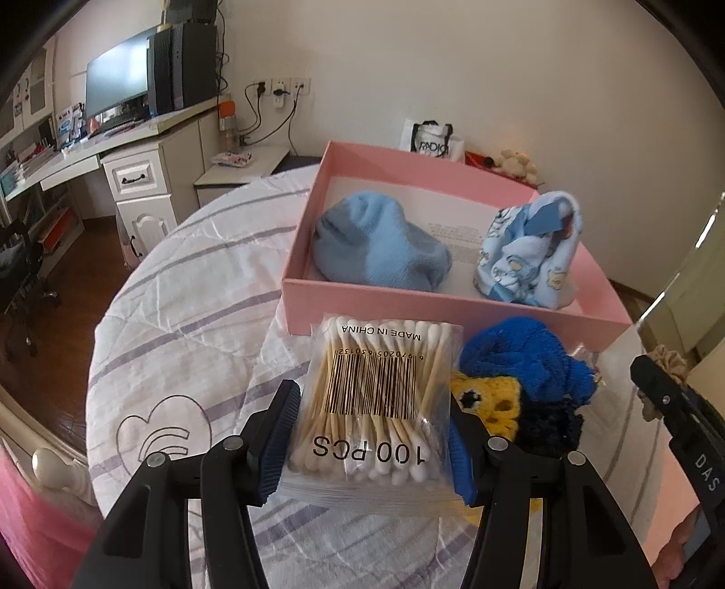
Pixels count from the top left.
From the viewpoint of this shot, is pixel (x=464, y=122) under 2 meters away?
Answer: Yes.
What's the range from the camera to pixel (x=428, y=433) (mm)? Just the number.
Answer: 91
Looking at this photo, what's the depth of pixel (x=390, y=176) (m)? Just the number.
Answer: 0.314
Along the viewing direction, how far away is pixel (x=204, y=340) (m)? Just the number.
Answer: 0.155
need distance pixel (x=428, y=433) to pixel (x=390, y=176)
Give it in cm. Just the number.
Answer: 30.9
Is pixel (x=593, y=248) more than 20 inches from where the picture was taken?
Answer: Yes.
